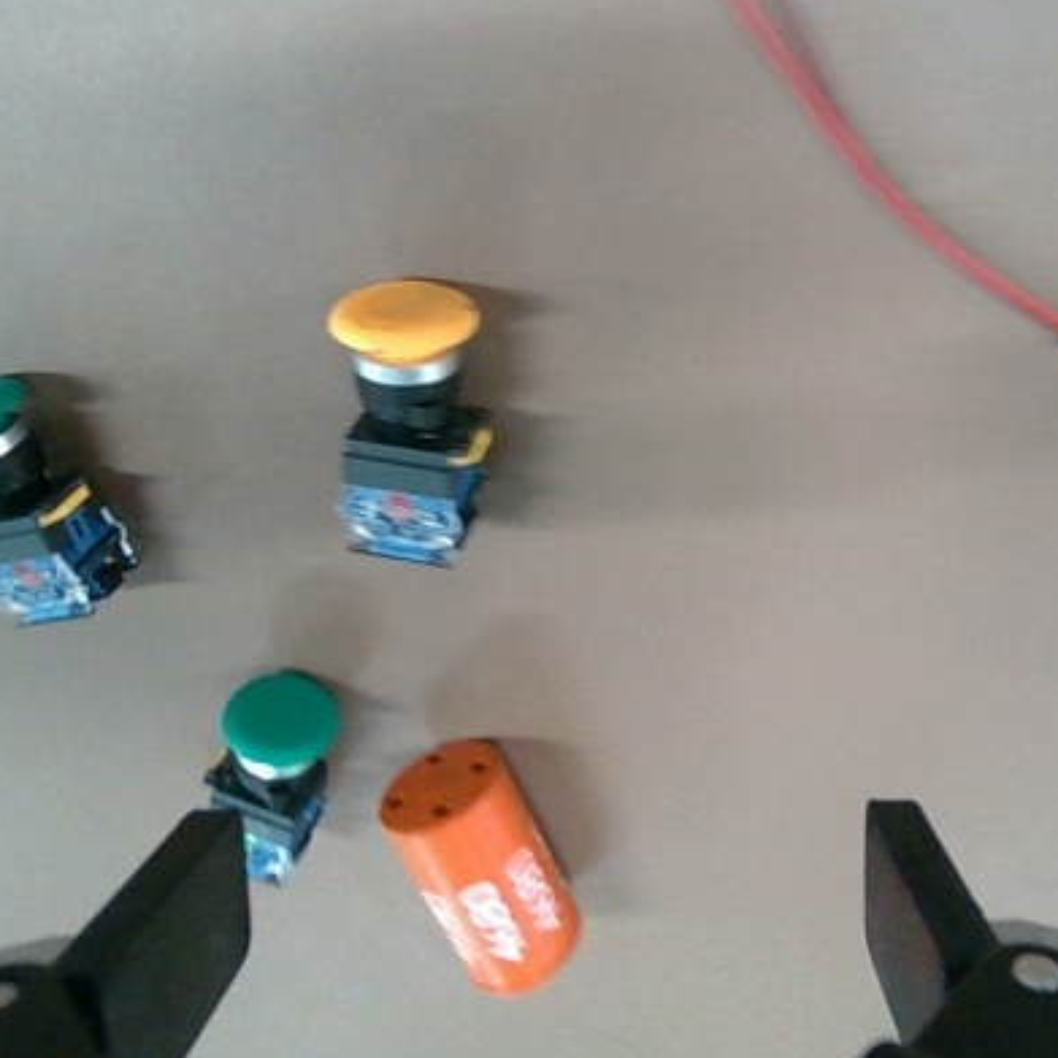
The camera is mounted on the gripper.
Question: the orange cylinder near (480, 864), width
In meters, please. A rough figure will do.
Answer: 0.05m

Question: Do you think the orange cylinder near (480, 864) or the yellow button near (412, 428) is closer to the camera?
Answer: the yellow button

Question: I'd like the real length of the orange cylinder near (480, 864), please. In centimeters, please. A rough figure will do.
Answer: 9cm

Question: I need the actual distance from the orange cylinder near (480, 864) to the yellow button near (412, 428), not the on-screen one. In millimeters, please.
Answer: 159mm

